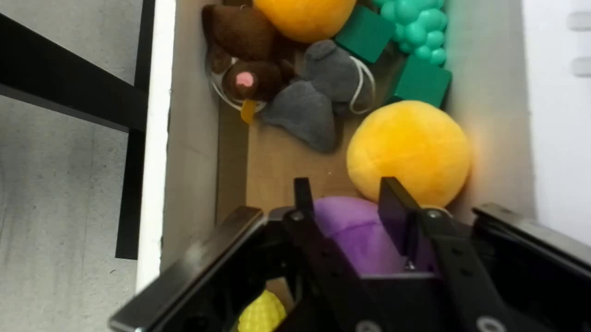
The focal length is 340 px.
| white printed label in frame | no |
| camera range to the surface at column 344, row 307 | 8 cm |
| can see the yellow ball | yes |
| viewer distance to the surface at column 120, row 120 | 59 cm |
